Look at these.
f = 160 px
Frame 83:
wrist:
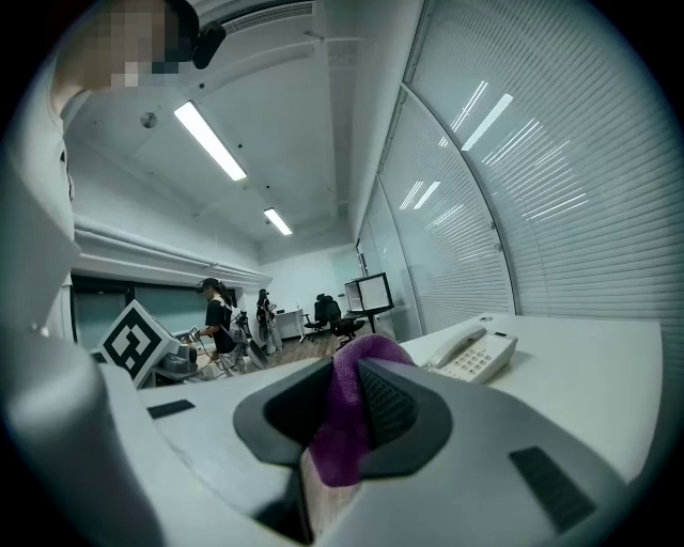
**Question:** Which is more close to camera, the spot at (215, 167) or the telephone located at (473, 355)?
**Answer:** The telephone located at (473, 355)

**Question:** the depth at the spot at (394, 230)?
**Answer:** 1.74 meters

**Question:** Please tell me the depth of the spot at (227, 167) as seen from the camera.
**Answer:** 1.47 meters

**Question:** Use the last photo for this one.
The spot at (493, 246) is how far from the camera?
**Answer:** 0.60 meters

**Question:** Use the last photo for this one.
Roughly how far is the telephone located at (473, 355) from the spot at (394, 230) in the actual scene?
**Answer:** 1.61 meters

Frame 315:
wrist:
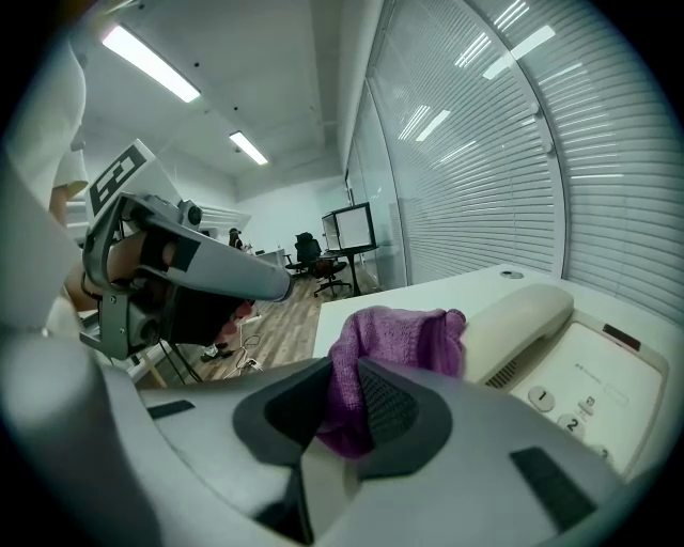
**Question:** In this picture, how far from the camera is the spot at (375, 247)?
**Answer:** 1.64 meters

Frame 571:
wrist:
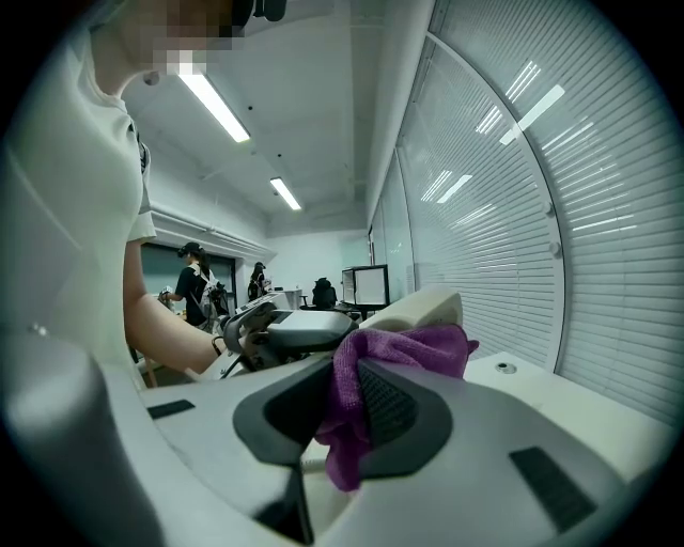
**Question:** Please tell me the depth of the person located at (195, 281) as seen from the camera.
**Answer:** 1.11 meters

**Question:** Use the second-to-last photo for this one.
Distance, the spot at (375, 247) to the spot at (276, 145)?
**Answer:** 3.67 meters

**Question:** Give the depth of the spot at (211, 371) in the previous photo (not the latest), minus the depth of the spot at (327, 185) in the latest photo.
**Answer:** -2.43 meters

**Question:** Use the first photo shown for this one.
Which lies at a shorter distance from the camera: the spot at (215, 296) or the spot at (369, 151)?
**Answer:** The spot at (215, 296)

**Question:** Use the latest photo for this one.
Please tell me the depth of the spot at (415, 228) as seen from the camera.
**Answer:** 1.22 meters

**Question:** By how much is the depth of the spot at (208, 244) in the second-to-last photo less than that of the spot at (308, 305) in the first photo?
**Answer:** 4.52 meters

